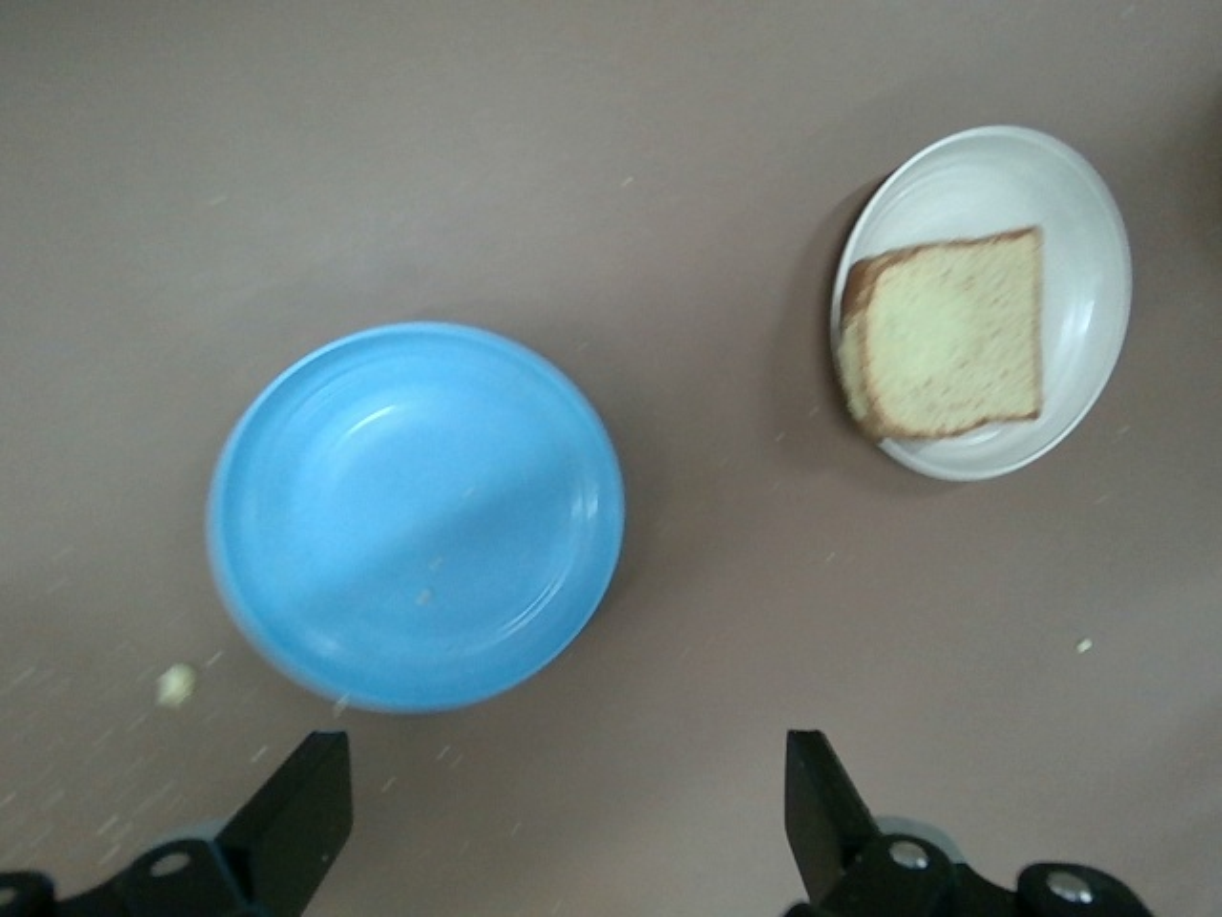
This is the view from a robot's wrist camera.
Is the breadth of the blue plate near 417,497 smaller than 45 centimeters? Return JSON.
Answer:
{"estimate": true}
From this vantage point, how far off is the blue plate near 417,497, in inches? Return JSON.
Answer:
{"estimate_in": 15.0}
